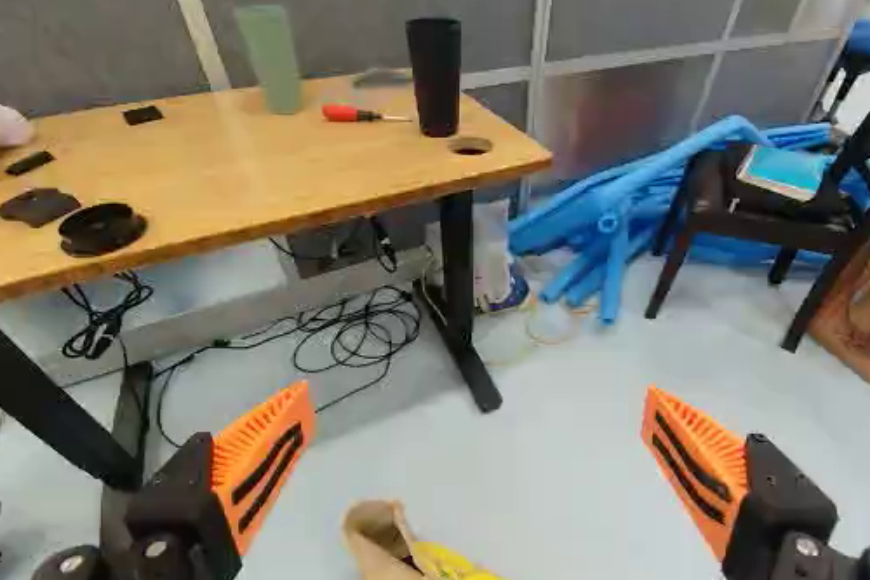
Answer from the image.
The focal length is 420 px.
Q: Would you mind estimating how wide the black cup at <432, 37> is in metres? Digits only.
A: 0.071
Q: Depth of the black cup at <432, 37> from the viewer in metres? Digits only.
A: 0.637
